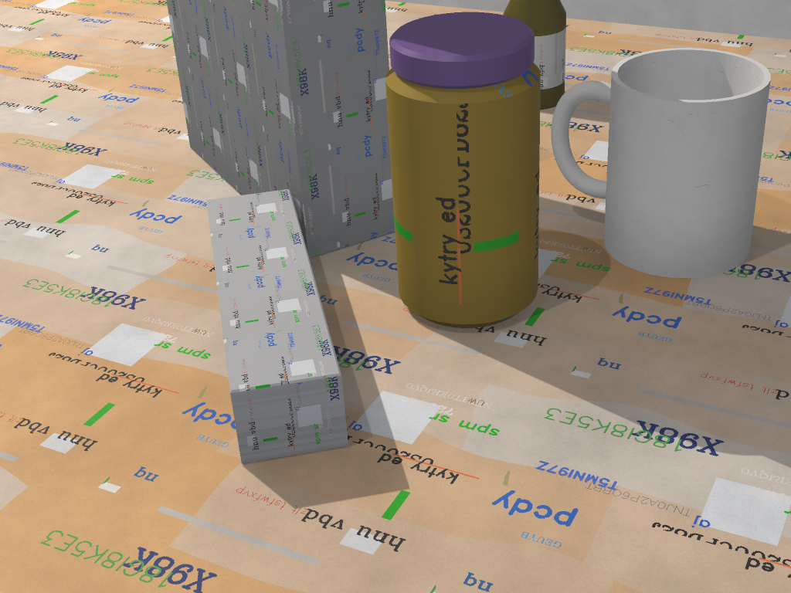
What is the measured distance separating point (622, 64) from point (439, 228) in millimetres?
146

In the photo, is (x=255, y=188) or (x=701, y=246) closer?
(x=701, y=246)

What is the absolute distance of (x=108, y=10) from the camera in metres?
1.065

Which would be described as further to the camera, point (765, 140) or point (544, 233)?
point (765, 140)

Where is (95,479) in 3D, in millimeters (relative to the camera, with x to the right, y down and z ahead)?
(-126, 77, 475)

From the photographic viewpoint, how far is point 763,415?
0.488 metres

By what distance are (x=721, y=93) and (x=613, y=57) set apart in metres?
0.284

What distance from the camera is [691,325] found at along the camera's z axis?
55.0cm

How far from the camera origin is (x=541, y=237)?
63.6cm

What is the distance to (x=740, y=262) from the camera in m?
0.598

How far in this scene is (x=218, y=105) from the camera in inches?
27.09

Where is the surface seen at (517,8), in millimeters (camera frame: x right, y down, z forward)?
(83, -196, 768)

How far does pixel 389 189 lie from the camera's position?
2.083ft

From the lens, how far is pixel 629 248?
0.596 metres

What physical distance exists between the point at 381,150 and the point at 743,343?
218mm

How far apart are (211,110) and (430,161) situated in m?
0.240

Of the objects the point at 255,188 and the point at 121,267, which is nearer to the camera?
the point at 121,267
